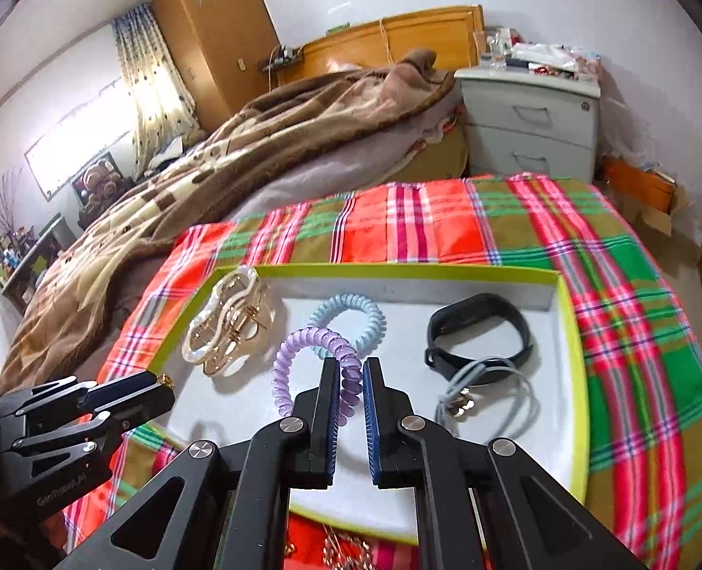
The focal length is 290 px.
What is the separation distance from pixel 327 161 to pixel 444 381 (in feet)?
1.64

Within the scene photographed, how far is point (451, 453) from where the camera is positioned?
0.06 m

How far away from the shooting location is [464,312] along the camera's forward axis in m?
0.17

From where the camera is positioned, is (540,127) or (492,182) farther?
(540,127)

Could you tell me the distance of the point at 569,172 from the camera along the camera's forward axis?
0.57 m

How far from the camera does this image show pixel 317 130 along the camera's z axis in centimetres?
57.7

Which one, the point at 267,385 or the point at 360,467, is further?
the point at 267,385

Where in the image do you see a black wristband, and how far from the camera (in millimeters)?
(478, 335), 170 millimeters

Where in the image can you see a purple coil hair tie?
[302,355]

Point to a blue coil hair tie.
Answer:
(355,313)

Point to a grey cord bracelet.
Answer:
(488, 392)

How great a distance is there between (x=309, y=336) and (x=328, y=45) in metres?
1.73

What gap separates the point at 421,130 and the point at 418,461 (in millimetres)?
749

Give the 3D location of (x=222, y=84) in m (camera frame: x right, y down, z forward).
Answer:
(-0.830, -1.316, 1.447)

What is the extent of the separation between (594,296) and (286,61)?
77.42 inches

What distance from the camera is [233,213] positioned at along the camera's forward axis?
50.2cm

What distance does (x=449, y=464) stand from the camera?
5.7cm

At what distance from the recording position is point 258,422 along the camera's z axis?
0.17m

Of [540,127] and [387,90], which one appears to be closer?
[540,127]

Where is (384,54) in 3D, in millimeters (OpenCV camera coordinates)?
(158, -1081, 1054)

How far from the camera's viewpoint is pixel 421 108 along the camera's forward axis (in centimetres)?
58.3
